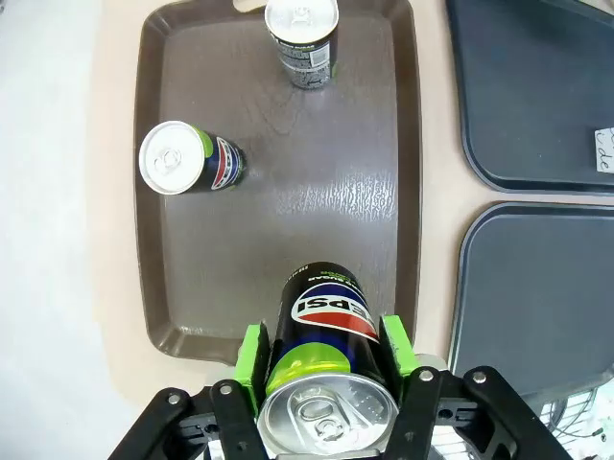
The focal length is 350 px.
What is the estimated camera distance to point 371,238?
1.134 ft

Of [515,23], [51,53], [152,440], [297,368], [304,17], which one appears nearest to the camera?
[152,440]

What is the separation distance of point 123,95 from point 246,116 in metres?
0.154

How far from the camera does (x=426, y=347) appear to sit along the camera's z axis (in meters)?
0.367

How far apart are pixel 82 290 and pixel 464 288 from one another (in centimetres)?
46.2

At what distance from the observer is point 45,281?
0.385m

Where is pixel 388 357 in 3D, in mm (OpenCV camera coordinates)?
(31, 47, 126)

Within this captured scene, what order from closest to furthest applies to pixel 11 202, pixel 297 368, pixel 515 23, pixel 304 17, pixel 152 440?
1. pixel 152 440
2. pixel 297 368
3. pixel 304 17
4. pixel 515 23
5. pixel 11 202

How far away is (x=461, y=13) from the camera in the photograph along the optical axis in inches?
12.03

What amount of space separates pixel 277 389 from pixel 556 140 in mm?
402

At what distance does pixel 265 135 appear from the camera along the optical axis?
1.102 feet

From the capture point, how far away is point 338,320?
5.42 inches

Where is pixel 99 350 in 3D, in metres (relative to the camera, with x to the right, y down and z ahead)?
(-0.280, 0.156, 0.394)

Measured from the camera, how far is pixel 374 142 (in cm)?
33.1

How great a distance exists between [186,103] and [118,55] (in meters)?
0.121

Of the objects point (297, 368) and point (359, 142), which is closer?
point (297, 368)

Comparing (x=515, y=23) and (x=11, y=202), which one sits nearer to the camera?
(x=515, y=23)

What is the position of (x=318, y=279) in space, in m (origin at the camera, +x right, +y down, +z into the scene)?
(0.006, 0.023, 0.177)

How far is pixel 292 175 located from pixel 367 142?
8.2 centimetres

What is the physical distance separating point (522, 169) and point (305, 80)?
25.0 centimetres

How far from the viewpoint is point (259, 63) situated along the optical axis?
0.325 meters

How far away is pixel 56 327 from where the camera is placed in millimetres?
395
